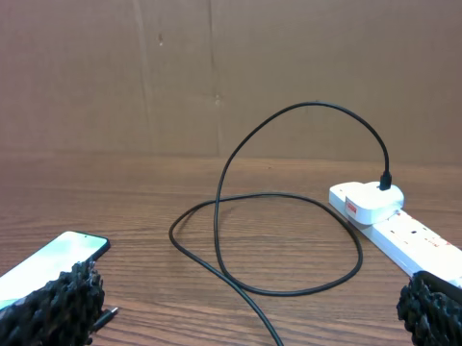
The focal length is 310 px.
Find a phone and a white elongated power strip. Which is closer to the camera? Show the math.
Phone: pixel (76, 246), depth ~ 38.4 cm
White elongated power strip: pixel (414, 246), depth ~ 33.8 cm
Comparison: 33.8 < 38.4
Closer to the camera: white elongated power strip
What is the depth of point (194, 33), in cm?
55.6
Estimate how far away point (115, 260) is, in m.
0.372
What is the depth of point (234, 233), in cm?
41.6
